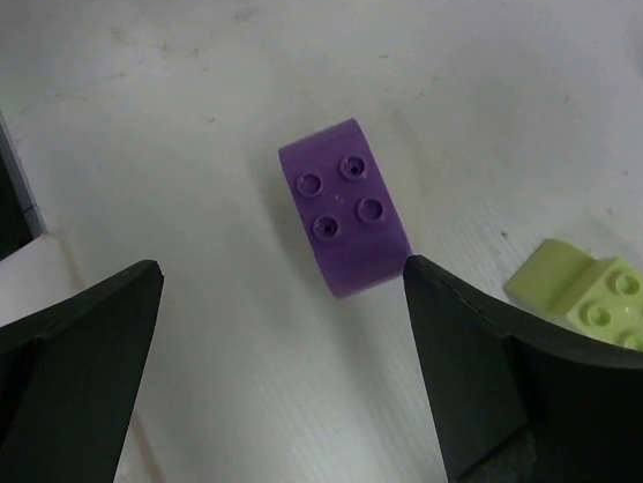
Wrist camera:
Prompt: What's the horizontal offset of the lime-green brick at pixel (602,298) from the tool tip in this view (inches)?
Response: Right 4.7 in

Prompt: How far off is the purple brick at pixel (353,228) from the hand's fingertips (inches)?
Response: 1.1 in

